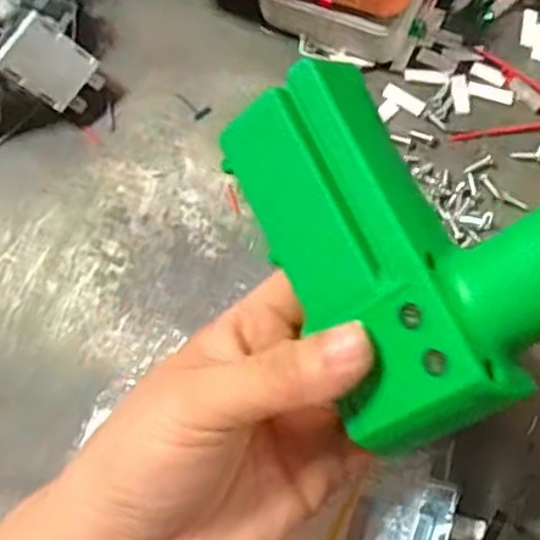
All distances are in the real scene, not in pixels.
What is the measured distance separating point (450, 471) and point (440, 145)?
15.1 cm

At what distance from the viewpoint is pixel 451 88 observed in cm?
34.5

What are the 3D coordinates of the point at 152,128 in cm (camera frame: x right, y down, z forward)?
(-5.6, -6.9, 36.3)

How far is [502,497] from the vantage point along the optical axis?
287 mm

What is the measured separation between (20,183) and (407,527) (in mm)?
239

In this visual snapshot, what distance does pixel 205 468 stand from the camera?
0.207 m

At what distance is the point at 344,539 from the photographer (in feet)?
0.884

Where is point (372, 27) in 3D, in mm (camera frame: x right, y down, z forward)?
(48, -113, 329)

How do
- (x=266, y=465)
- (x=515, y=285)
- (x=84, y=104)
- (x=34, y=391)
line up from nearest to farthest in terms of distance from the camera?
(x=515, y=285), (x=266, y=465), (x=34, y=391), (x=84, y=104)

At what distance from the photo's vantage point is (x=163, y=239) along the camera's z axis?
34.2 centimetres

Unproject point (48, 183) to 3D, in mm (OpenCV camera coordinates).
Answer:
(-105, -42, 364)

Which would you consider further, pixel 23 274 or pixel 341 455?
pixel 23 274

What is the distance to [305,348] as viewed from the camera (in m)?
0.206

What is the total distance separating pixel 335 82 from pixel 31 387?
204 mm

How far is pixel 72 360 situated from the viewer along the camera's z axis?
0.334 m

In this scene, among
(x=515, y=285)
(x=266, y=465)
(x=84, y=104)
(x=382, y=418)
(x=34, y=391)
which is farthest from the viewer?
(x=84, y=104)

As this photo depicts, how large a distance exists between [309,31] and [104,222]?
135 millimetres

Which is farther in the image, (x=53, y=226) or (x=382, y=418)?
(x=53, y=226)

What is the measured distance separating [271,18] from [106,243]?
13.6 centimetres

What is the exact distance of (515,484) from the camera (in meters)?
0.288

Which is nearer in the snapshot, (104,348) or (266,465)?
(266,465)

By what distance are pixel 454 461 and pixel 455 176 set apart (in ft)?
0.429

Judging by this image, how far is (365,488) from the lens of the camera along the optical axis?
0.270 m
